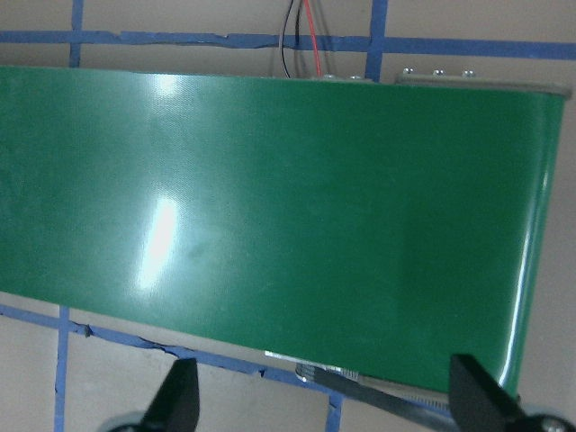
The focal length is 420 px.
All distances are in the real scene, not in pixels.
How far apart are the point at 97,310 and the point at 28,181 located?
0.09 meters

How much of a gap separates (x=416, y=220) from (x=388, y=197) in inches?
0.71

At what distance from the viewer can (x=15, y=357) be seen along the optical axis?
1.237ft

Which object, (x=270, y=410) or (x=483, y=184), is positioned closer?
(x=483, y=184)

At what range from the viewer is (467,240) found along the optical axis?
203mm

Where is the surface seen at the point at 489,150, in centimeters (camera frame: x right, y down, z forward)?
(9.4, -3.1, 19.8)

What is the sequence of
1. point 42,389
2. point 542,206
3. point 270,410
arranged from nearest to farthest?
point 542,206 < point 270,410 < point 42,389

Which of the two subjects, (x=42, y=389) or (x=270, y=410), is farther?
(x=42, y=389)

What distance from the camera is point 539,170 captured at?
0.635ft

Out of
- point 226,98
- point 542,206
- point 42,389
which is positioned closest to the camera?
point 542,206

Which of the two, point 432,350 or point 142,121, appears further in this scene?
point 142,121

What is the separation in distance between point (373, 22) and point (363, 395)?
0.23 metres

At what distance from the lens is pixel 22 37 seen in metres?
0.34

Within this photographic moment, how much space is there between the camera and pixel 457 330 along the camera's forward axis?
0.678 feet

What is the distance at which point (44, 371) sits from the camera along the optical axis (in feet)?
1.21

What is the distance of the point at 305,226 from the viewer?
0.22m

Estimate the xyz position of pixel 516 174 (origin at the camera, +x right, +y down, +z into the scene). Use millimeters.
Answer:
(106, -19, 196)

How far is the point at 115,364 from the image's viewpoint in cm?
34.9

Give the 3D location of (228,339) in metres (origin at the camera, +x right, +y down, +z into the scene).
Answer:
(-0.036, 0.071, 0.237)

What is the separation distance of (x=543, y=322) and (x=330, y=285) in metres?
0.15

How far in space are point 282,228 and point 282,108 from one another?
2.51 inches

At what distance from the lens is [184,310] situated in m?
0.24

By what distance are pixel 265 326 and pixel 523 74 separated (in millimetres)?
216
